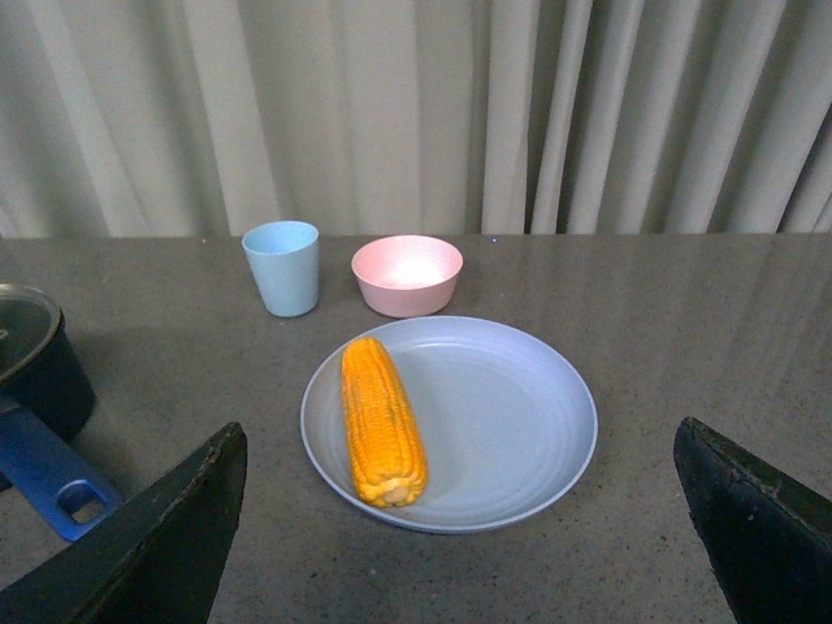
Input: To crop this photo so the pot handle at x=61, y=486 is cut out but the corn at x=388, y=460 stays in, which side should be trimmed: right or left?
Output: left
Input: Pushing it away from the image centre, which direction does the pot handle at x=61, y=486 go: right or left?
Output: left
